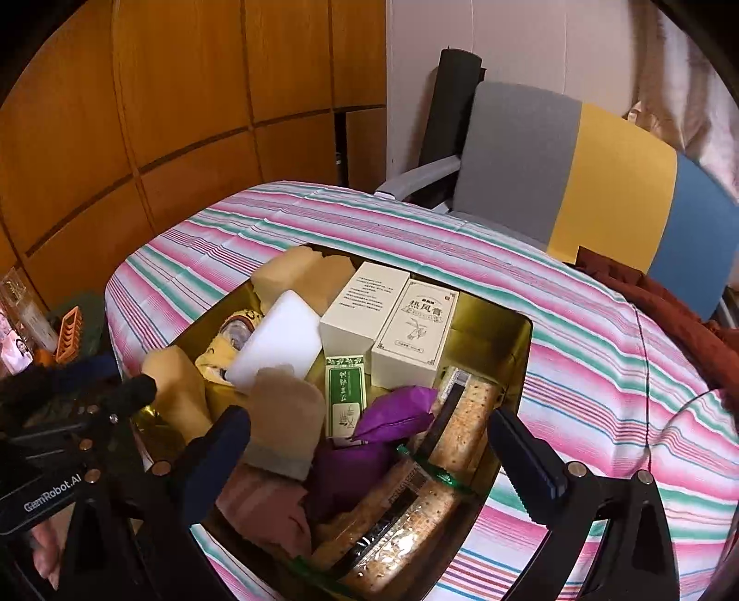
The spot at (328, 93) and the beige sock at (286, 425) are 112.0 cm apart.
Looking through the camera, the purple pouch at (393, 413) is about 17.9 cm away.
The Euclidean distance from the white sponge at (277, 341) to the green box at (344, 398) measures 6.7 cm.
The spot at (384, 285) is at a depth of 25.8 cm.
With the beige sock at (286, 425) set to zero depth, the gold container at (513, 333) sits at 8.2 cm.
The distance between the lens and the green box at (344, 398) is 20.3 cm.
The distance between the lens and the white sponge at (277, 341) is 21.3 cm.
